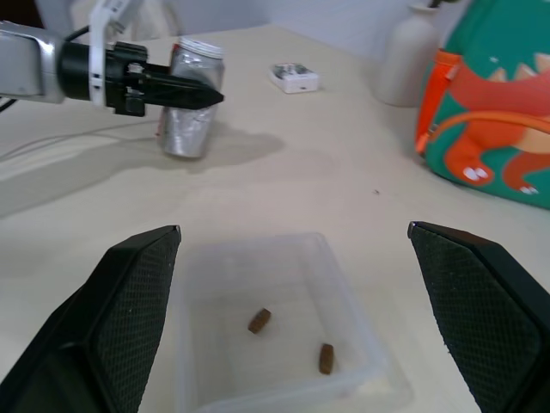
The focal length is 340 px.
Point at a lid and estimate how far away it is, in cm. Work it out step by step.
Pixel: (201, 47)
Opposite edges: (180, 41), (222, 54)
Apparent size = √((222 − 180)² + (54 − 41)²) = 44 px
Actual size ≈ 4.1 cm
Distance from the camera = focal length × actual size ÷ apparent size = 340 × 4.1 ÷ 44 = 31.7 cm
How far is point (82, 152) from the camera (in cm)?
37.9
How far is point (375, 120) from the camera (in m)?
0.49
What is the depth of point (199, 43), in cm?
32.1
